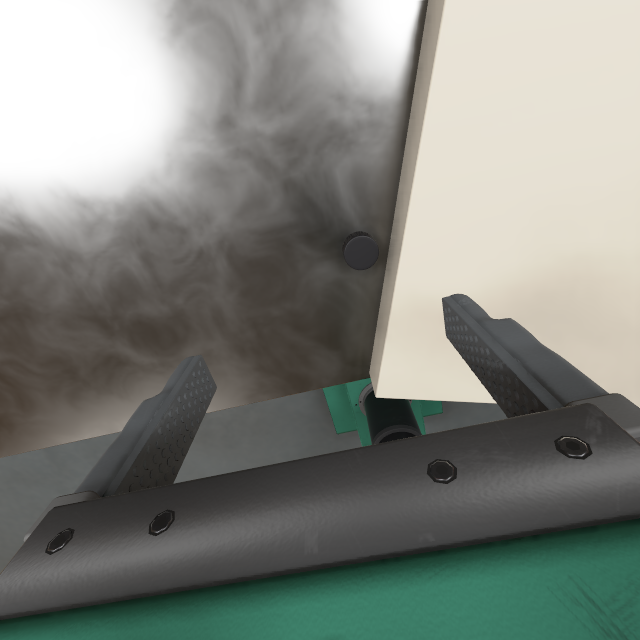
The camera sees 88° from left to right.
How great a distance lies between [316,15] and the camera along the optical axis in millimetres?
239

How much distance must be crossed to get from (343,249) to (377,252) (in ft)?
0.10

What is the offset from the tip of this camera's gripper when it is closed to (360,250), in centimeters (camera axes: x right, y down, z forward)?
(3.5, -7.4, 14.1)

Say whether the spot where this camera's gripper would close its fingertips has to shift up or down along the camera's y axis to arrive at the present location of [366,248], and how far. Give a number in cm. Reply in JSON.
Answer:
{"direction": "up", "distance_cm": 7.5}

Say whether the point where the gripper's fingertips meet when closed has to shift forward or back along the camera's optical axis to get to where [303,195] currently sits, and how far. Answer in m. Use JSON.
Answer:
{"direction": "forward", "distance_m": 0.139}

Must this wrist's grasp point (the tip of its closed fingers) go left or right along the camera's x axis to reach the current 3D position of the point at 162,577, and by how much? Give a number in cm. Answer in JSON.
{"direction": "left", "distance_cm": 2.5}

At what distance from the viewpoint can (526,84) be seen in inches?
8.69

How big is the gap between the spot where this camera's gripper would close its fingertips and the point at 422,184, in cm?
16.6

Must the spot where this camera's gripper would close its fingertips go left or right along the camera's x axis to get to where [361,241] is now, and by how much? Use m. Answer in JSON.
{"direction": "right", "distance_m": 0.035}

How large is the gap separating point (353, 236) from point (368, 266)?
0.03m

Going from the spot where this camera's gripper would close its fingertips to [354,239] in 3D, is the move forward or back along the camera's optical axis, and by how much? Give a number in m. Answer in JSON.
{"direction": "forward", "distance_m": 0.137}

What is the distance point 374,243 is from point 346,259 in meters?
0.03

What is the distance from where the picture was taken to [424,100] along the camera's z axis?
0.23 metres

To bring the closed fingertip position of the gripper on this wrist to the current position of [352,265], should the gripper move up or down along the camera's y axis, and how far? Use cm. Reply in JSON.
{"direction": "up", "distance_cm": 6.1}

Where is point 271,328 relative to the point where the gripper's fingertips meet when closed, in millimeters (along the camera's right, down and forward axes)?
(-52, -3, 196)

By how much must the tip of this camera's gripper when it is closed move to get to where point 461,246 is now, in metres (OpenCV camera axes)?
(0.114, -0.071, 0.115)

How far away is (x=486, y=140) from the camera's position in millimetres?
235

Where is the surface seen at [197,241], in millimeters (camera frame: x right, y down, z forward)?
(-115, -74, 308)

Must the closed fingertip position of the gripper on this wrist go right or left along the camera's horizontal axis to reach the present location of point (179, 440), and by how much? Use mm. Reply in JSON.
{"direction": "left", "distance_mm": 52}

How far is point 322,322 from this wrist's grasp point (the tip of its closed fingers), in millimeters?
194
